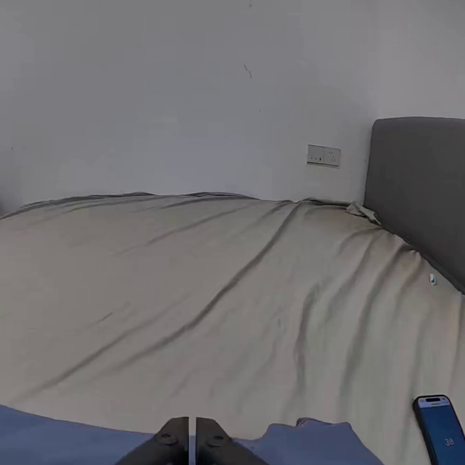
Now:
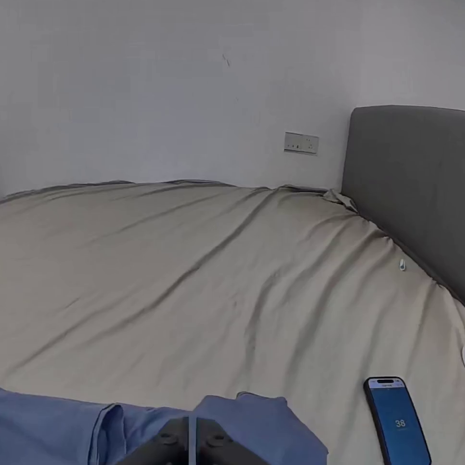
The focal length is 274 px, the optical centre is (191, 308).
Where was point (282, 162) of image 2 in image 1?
[305, 175]
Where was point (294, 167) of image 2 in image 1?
[316, 180]
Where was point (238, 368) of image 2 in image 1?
[291, 389]
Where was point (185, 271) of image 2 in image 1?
[223, 286]
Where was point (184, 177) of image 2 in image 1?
[206, 189]
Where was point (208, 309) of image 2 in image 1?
[252, 327]
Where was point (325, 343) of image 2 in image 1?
[372, 362]
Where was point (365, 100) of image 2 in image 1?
[385, 112]
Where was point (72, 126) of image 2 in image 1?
[93, 136]
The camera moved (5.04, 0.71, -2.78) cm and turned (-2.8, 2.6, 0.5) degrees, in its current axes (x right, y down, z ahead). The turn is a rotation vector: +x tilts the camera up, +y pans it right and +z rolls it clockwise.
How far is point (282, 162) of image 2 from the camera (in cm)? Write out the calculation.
Match in image 1: (305, 175)
Lens distortion: too large to triangulate
Estimated depth: about 122.6 cm
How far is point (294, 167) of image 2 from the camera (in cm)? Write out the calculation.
Match in image 1: (316, 180)
Lens distortion: too large to triangulate
Estimated depth: about 123.2 cm
